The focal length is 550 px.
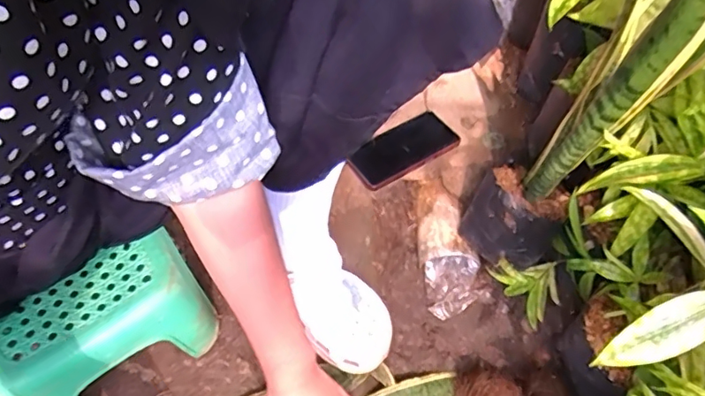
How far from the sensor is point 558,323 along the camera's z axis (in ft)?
2.481

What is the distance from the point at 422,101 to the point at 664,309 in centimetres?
53.8

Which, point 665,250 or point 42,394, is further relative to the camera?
point 665,250

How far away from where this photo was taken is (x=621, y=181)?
0.560m

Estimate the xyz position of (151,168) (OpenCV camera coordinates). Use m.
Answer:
(-0.128, -0.019, 0.349)

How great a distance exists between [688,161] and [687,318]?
19.6cm

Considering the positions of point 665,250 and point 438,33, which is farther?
point 665,250

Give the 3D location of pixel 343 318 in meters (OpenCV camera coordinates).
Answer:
(-0.011, 0.143, 0.651)

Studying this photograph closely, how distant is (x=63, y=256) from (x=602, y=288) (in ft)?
1.752

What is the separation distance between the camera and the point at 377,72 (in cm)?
44.4

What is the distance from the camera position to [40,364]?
1.726ft

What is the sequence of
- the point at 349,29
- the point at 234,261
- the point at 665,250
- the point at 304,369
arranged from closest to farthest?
1. the point at 349,29
2. the point at 234,261
3. the point at 304,369
4. the point at 665,250

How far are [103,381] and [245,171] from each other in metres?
0.425

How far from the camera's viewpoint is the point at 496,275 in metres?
0.716

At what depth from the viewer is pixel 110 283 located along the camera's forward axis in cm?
58.3

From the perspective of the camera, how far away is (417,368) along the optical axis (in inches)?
27.77

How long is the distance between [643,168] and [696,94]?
3.35 inches

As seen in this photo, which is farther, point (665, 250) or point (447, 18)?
point (665, 250)

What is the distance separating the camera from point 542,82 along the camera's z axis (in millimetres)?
828

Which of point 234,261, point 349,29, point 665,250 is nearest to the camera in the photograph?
point 349,29

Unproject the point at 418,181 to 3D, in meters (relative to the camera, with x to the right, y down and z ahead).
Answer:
(0.096, -0.024, 0.801)

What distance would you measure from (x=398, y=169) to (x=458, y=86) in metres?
0.214

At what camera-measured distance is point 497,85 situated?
0.900 m
